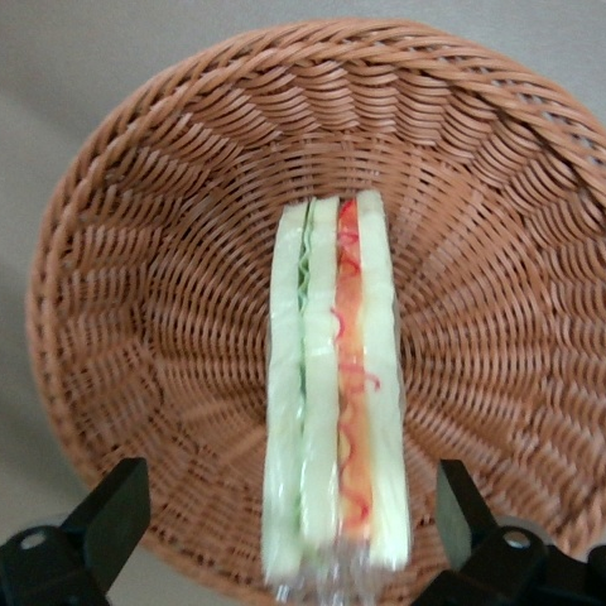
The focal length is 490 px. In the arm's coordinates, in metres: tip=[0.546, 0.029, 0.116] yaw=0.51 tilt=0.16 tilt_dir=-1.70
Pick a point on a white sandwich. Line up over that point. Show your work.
White sandwich: at (336, 393)
Where the gripper would land: (299, 457)
Offset right in the image: about 0.011 m
Offset up in the image: about 0.018 m
Image right, in the arm's axes = (cos(yaw), sin(yaw)) = (cos(0.51), sin(0.51)) = (0.873, 0.488)
Image up, in the arm's axes = (-sin(yaw), cos(yaw)) = (-0.488, 0.873)
Move = offset right * image right + offset up * image up = 0.011 * (0.873, 0.488) + 0.018 * (-0.488, 0.873) = (0.001, 0.021) m
New position = tip + move = (0.546, 0.029) + (0.001, 0.021) = (0.547, 0.050) m
Length of the move = sqrt(0.001^2 + 0.021^2) = 0.021 m
Lined up before moving (within 0.02 m)? 0.021 >= 0.02, so no
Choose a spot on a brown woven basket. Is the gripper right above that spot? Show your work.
Brown woven basket: at (532, 251)
Where the gripper would land: (299, 457)
Offset right in the image: about 0.099 m
Offset up in the image: about 0.054 m
Image right, in the arm's axes = (cos(yaw), sin(yaw)) = (cos(0.51), sin(0.51)) = (0.873, 0.488)
Image up, in the arm's axes = (-sin(yaw), cos(yaw)) = (-0.488, 0.873)
Move = offset right * image right + offset up * image up = 0.099 * (0.873, 0.488) + 0.054 * (-0.488, 0.873) = (0.060, 0.095) m
New position = tip + move = (0.546, 0.029) + (0.060, 0.095) = (0.606, 0.124) m
Length of the move = sqrt(0.060^2 + 0.095^2) = 0.112 m
Lined up (within 0.02 m)? 0.112 >= 0.02, so no
